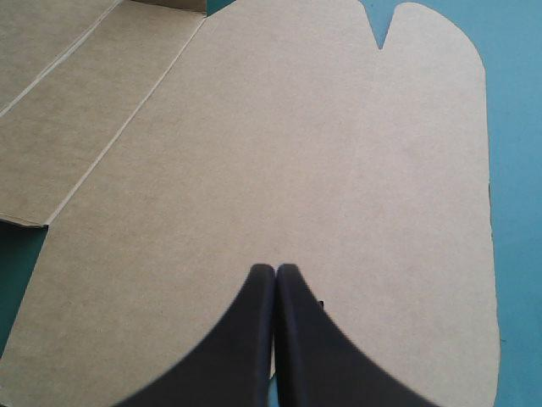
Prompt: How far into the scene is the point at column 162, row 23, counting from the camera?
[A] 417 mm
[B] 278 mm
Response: A

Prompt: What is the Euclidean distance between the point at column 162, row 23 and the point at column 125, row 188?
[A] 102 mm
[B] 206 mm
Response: B

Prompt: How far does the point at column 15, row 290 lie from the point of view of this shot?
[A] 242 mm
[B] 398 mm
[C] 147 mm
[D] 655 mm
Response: A

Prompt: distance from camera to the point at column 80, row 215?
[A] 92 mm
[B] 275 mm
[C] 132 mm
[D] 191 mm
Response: B

